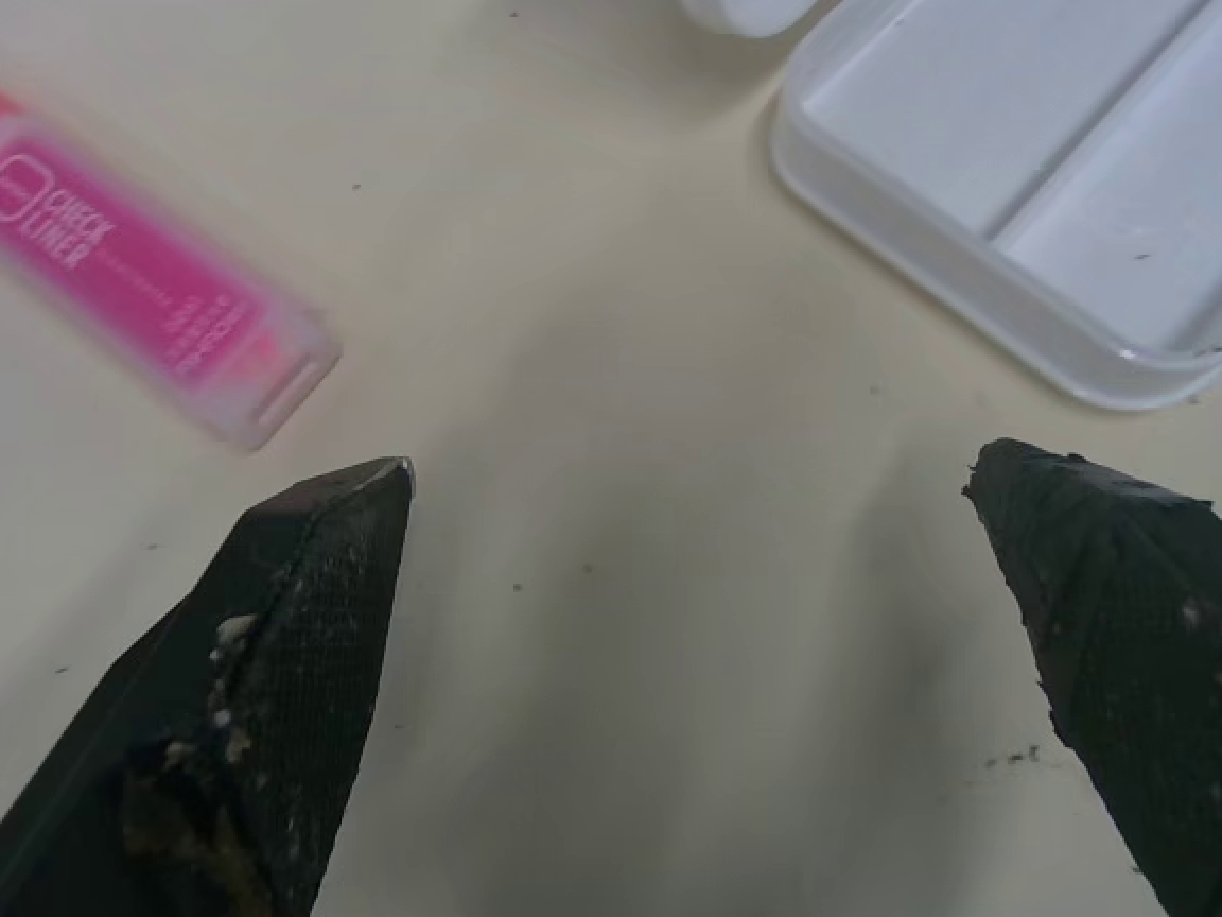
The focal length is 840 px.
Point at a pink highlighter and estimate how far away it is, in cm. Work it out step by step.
Location: (238, 353)
Opposite edges: (72, 315), (151, 204)
Size in the image = sqrt((151 - 72)^2 + (315 - 204)^2) = 136 px
Physical size ≈ 2.3 cm
Distance = focal length * physical size / size in the image = 840 * 2.3 / 136 = 14.2 cm
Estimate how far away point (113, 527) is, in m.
0.14
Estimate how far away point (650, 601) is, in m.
0.13
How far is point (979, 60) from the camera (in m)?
0.15
